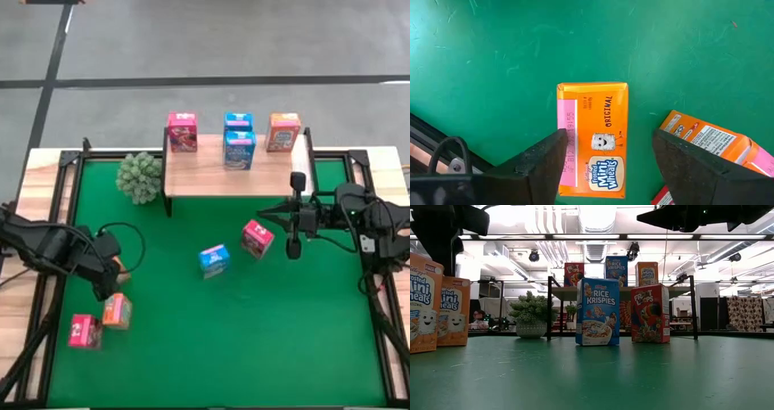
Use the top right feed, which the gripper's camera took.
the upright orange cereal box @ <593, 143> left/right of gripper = Left.
